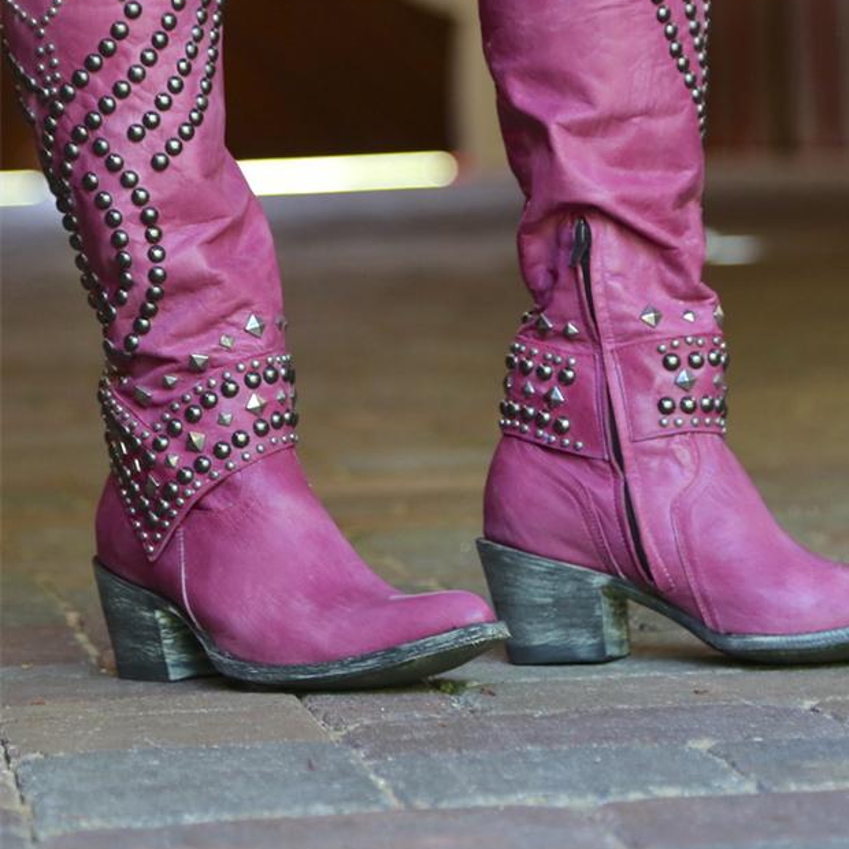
What's the distance from my viewpoint to the boot zipper at (615, 436), in metres? Reply in plain English.
The estimated depth of the boot zipper at (615, 436) from the camera is 1.75 meters.
What is the depth value of the boot heel at (555, 608), in metres? Reply in plain English.
The distance between the lens and the boot heel at (555, 608) is 1.76 meters.
So how far away from us is point (551, 82) in this picture, in metres? Reply in plain English.
Point (551, 82) appears at a camera distance of 1.75 meters.
the studded western boot at (631, 249) further than 0.8 meters from cam
(yes/no)
yes
please estimate depth for the worn boot sole at (601, 625)
(in metres) Reply in plain English.
Looking through the camera, the worn boot sole at (601, 625) is about 1.76 meters away.
Kindly provide the distance between the boot heel at (555, 608) and the boot zipper at (615, 436). (in metres) Reply in plain English.
The straight-line distance between the boot heel at (555, 608) and the boot zipper at (615, 436) is 0.10 meters.
Give me the depth of point (218, 467). (in metres) Reply in plain English.
Point (218, 467) lies at roughly 1.71 meters from the camera.
